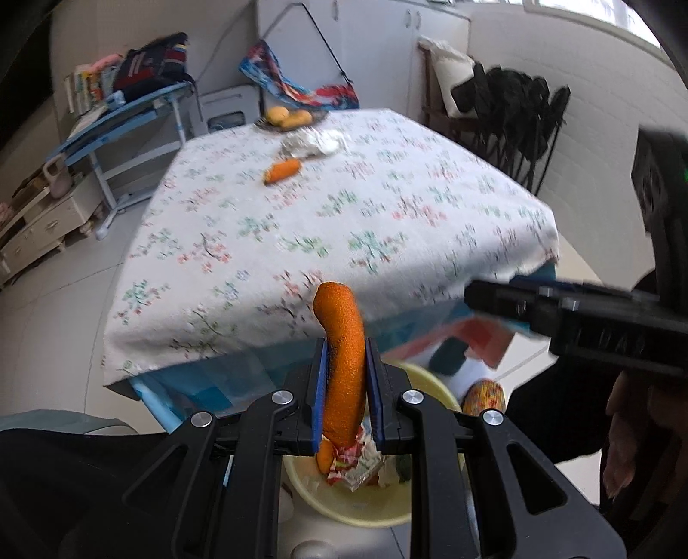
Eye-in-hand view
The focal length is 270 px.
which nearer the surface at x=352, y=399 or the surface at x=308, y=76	The surface at x=352, y=399.
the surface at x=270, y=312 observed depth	17.9 centimetres.
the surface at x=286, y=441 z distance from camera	6.3 centimetres.
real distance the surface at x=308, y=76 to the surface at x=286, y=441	139.9 centimetres.
